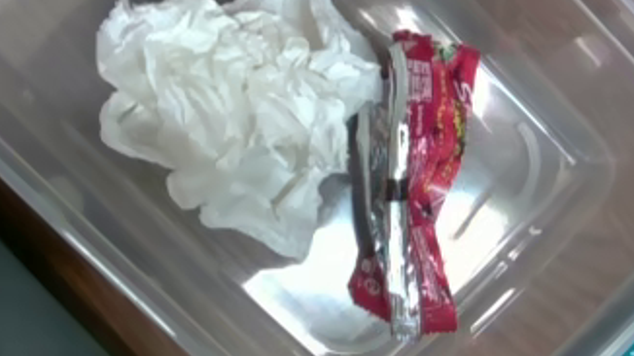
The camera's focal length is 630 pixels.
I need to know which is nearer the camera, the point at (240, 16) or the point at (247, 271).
the point at (240, 16)

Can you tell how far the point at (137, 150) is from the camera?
26.6 centimetres

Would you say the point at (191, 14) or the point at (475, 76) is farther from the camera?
the point at (475, 76)

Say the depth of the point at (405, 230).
28.4 centimetres

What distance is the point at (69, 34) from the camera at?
29.4 centimetres

